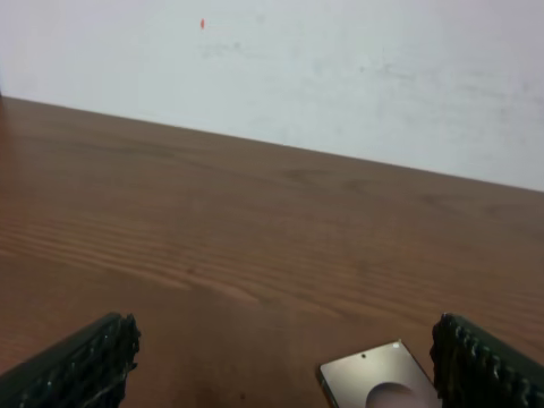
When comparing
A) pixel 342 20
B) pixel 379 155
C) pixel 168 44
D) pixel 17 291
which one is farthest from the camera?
pixel 379 155

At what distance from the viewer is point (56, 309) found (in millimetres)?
288

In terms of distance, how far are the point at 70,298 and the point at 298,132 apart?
411mm

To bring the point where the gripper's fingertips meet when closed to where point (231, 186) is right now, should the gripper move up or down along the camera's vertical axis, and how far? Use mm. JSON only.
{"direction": "up", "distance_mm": 57}

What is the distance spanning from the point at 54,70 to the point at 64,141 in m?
0.15

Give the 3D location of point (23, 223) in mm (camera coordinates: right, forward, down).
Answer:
(-245, 369, 19)

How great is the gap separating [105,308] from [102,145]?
308 mm

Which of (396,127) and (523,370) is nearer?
(523,370)

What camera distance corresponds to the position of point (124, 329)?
95mm

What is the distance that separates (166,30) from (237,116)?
16.1cm

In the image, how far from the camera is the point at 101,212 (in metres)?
0.40

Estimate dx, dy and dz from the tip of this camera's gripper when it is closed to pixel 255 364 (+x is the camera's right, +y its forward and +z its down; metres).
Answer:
(-0.015, 0.173, 0.083)

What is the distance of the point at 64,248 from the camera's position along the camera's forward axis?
0.34 meters

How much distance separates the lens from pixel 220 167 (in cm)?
52.1

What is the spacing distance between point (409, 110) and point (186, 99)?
35.1cm

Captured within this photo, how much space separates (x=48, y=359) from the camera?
0.07m

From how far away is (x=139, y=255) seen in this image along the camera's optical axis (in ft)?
1.15

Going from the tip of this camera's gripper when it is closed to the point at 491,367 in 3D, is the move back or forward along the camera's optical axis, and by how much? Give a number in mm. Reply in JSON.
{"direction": "back", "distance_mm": 22}

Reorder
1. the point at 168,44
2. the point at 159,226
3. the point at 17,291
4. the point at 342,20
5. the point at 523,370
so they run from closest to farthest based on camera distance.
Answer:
the point at 523,370 < the point at 17,291 < the point at 159,226 < the point at 342,20 < the point at 168,44

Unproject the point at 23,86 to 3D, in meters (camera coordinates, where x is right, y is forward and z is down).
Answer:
(-0.413, 0.622, -0.195)

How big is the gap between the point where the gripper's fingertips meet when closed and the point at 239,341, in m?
0.20

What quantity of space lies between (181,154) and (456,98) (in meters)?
0.41

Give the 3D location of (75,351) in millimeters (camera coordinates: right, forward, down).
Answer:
(-39, 75, 30)

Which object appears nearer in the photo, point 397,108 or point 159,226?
point 159,226

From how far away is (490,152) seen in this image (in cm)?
57.6

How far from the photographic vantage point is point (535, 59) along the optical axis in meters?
0.50

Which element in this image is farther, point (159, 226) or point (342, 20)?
point (342, 20)
